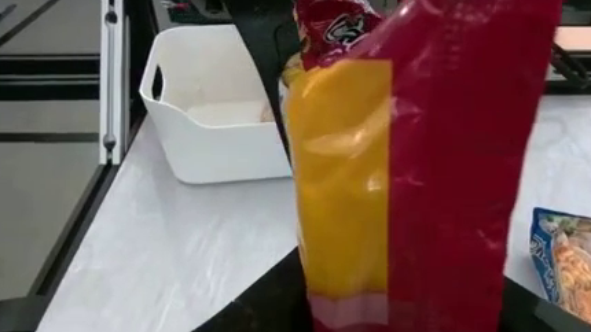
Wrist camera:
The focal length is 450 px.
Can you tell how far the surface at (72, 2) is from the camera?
309.5 cm.
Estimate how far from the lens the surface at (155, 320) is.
27.2 cm.
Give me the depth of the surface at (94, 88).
48.3 cm.
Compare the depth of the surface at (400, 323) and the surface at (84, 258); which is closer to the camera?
The surface at (400, 323).
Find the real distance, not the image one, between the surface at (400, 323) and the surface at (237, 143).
28.0 cm.
